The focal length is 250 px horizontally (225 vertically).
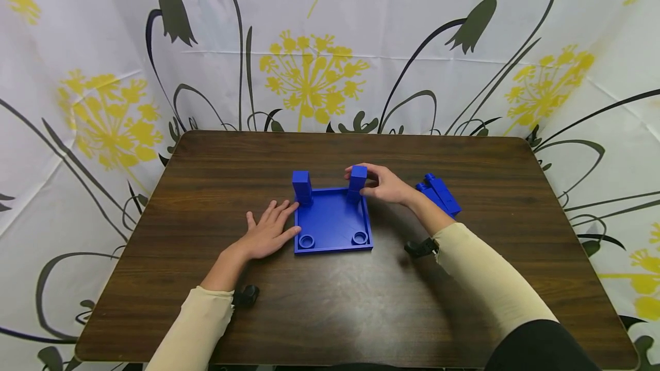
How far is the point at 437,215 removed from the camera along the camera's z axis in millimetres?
442

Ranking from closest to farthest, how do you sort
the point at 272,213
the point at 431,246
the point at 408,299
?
the point at 431,246 < the point at 408,299 < the point at 272,213

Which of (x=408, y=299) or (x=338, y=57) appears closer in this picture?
(x=408, y=299)

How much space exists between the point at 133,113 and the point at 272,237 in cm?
44.6

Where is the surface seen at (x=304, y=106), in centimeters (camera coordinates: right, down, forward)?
(-9.8, -23.8, 68.0)

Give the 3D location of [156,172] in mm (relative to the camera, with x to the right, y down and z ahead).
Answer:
(-473, -39, 646)

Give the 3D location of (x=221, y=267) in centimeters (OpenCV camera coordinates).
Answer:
(-20.1, 15.3, 42.7)

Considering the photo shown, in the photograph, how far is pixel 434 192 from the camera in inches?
23.98

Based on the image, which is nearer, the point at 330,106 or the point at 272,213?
the point at 272,213

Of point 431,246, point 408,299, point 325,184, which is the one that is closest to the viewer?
point 431,246

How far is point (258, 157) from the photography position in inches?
27.65

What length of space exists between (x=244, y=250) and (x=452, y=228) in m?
0.366

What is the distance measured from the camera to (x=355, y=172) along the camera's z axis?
50.3 cm

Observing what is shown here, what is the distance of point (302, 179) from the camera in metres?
0.494

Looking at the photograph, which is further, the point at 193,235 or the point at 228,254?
the point at 193,235

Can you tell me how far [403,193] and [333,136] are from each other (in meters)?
0.362

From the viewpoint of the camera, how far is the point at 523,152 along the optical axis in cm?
73.3

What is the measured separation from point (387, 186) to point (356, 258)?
19.3 cm

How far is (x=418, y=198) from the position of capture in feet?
1.500

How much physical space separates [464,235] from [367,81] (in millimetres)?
455

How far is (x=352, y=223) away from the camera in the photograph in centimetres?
58.0

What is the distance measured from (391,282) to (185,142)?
696 mm

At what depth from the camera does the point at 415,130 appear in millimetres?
754
